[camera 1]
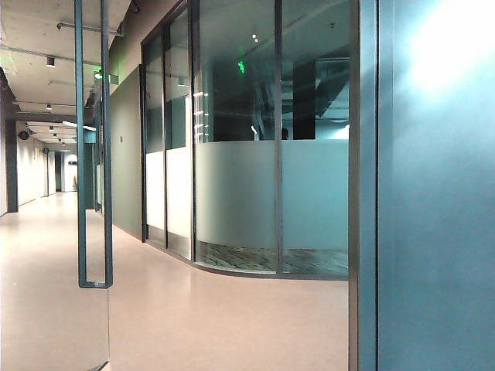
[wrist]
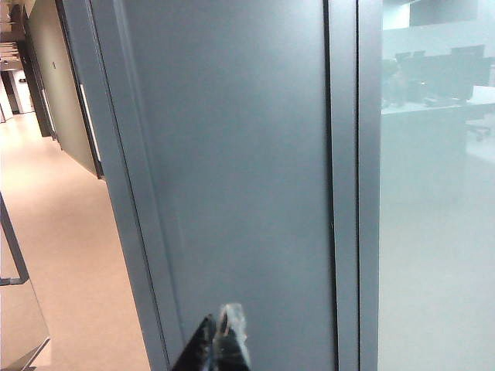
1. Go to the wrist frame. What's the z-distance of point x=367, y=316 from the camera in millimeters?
440
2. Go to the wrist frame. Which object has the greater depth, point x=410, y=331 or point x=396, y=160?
point x=410, y=331
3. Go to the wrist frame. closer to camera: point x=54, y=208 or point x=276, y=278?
point x=276, y=278
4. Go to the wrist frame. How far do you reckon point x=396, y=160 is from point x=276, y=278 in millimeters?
204
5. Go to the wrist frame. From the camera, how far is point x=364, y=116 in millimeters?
374
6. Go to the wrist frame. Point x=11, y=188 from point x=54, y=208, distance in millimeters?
1231
